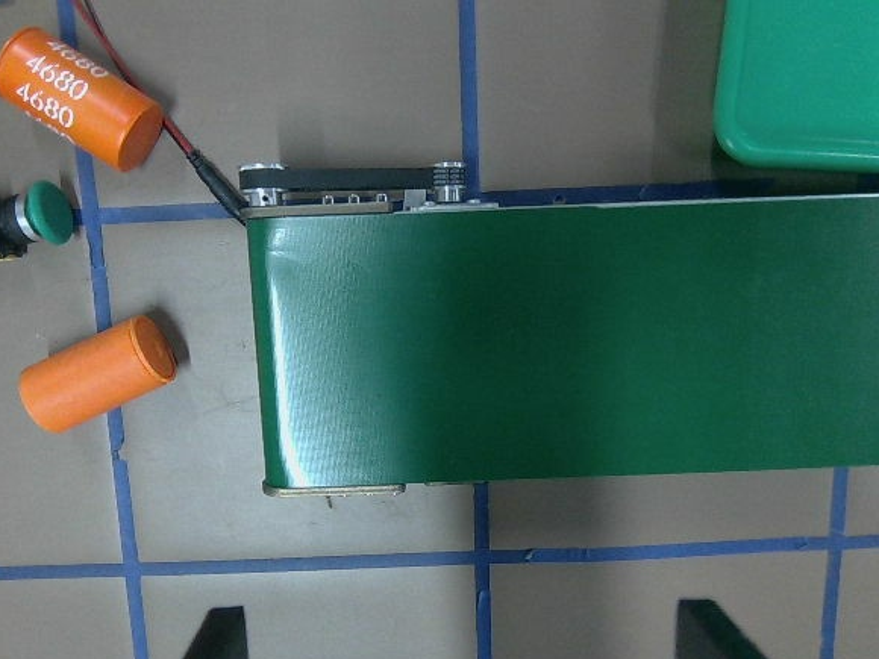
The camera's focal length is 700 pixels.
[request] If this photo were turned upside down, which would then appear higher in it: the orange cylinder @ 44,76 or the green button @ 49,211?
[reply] the green button
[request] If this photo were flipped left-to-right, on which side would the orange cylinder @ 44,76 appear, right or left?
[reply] right
